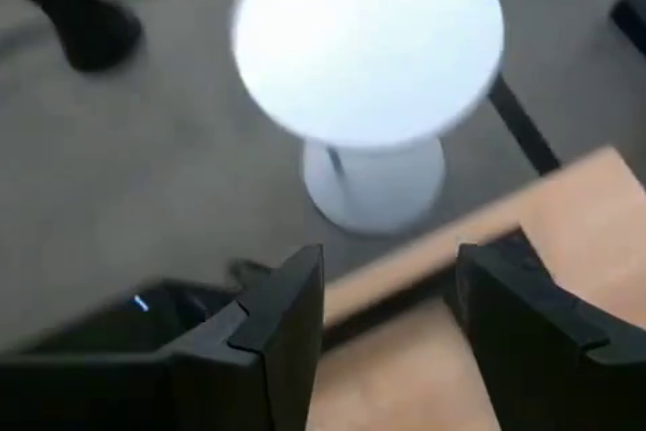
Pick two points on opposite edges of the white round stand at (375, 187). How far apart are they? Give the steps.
Physical span ≈ 35.8 cm
Opposite edges: (308, 189), (441, 186)
Span in pixels = sqrt((441 - 308)^2 + (189 - 186)^2) = 133 px
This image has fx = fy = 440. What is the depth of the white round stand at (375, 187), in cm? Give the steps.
Distance from the camera = focal length * physical span / span in pixels = 440 * 35.8 / 133 = 118.4 cm
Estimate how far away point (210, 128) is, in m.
1.35
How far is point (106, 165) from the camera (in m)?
1.33
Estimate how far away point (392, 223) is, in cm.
114.6
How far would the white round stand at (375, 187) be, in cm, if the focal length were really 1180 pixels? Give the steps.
Distance from the camera = focal length * physical span / span in pixels = 1180 * 35.8 / 133 = 317.6 cm
